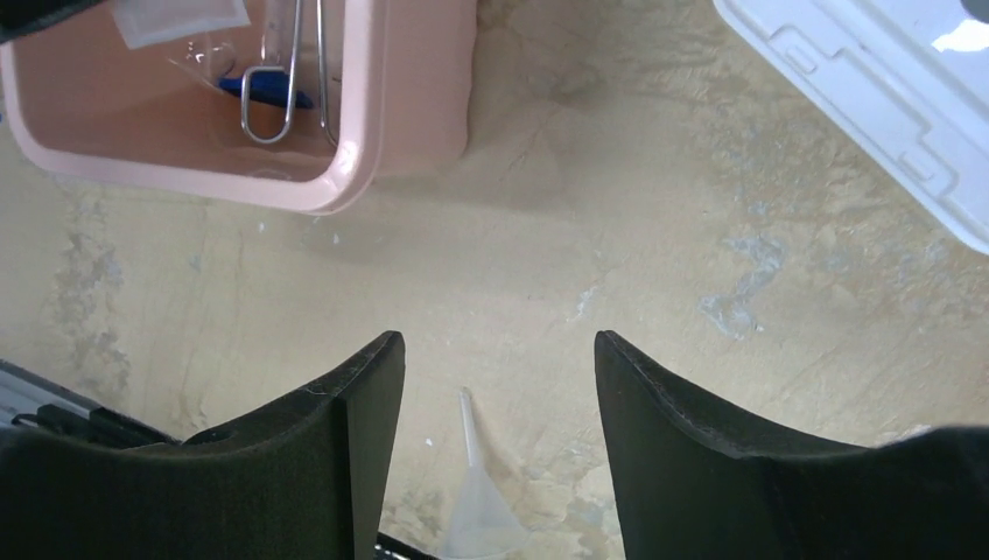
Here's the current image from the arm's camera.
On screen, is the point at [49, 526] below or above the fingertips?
below
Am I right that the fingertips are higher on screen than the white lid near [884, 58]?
no
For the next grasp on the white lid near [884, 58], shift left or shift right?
right
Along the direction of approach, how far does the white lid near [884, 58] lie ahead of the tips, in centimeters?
14.5
